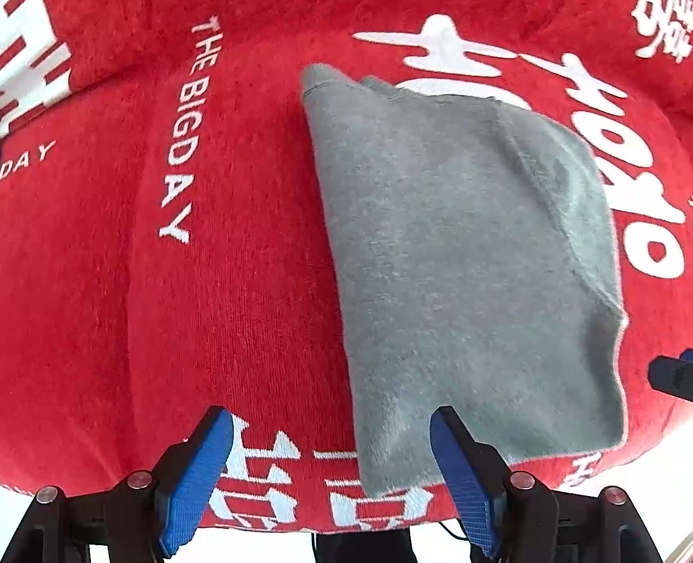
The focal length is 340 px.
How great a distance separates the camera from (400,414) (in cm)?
18.9

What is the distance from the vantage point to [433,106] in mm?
242

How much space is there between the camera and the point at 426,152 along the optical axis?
0.720 ft

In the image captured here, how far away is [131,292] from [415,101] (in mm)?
285

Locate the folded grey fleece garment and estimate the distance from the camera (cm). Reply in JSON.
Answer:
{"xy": [467, 269], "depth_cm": 20.0}

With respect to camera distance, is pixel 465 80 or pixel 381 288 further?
pixel 465 80

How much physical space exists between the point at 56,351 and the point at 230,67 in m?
0.339

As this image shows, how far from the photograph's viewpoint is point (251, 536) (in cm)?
68.3

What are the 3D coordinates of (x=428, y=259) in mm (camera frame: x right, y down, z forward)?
(48, -13, 199)

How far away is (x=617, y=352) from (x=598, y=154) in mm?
227

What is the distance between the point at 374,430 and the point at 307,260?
12.8cm

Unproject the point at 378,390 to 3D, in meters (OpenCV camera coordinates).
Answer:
(0.018, 0.061, 0.188)

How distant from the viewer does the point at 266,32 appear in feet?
1.020

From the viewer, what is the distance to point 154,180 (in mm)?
283

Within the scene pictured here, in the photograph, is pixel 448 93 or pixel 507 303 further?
pixel 448 93

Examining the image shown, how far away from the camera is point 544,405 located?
0.189 metres

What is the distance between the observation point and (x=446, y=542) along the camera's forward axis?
0.684 metres

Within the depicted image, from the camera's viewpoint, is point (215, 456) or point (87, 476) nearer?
point (215, 456)
